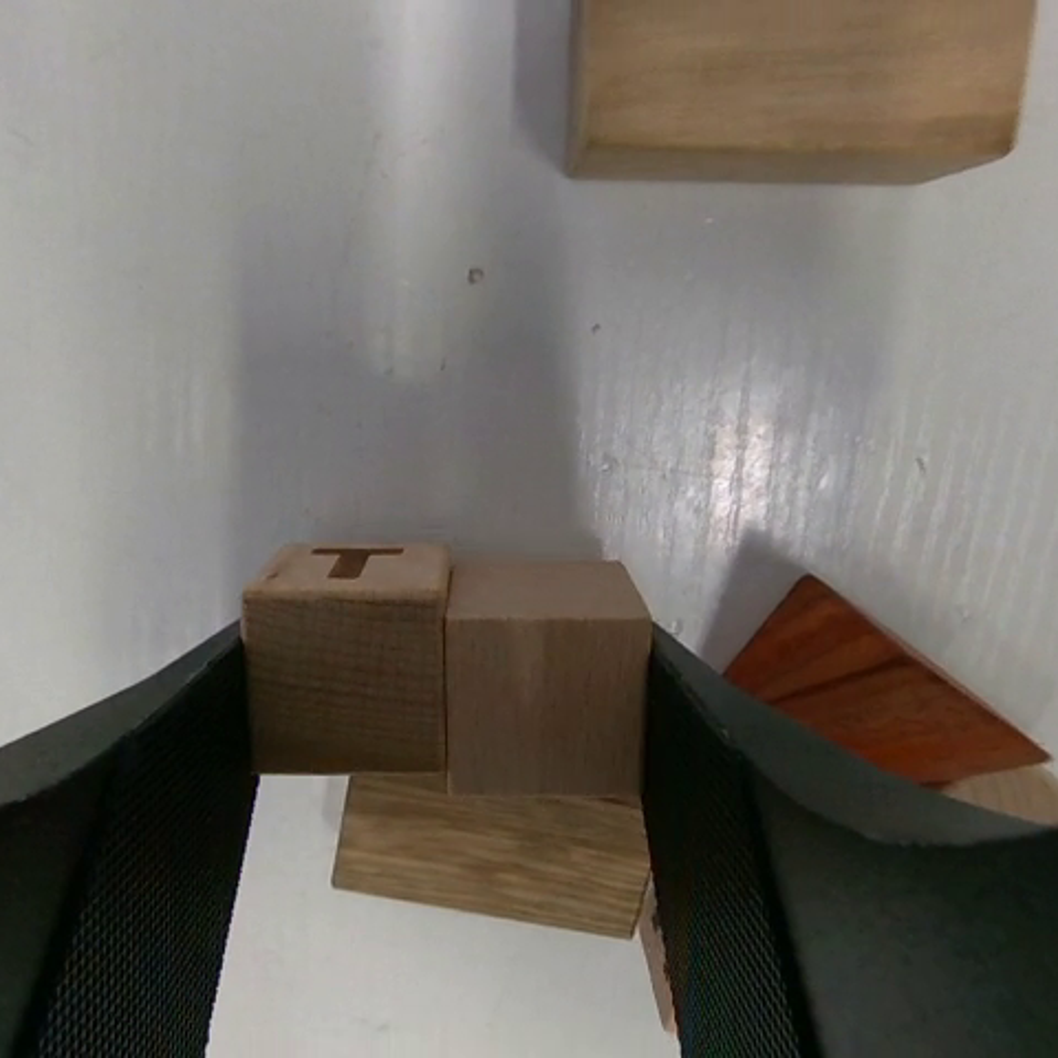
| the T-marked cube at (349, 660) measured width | 2.9 centimeters |
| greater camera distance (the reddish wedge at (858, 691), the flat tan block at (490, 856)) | The flat tan block |
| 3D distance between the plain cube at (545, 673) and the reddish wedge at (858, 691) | 4.9 centimeters |
